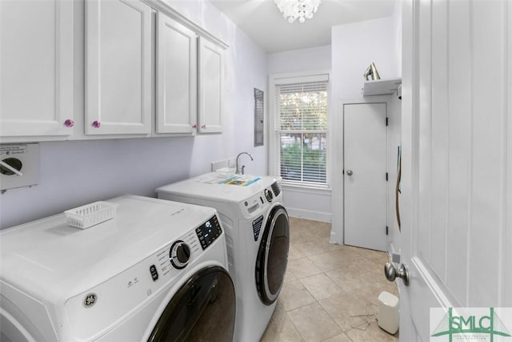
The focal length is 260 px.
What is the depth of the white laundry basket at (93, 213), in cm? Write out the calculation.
Edges: (65, 222), (117, 207)
True size ≈ 23.8 cm
Size in the image = √((117 − 65)² + (222 − 207)²) = 54 px
Distance = focal length × true size ÷ size in the image = 260 × 23.8 ÷ 54 = 114.6 cm
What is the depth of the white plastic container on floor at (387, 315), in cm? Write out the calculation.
Edges: (388, 292), (388, 333)
True size ≈ 29.1 cm
Size in the image = 333 − 292 = 41 px
Distance = focal length × true size ÷ size in the image = 260 × 29.1 ÷ 41 = 184.5 cm
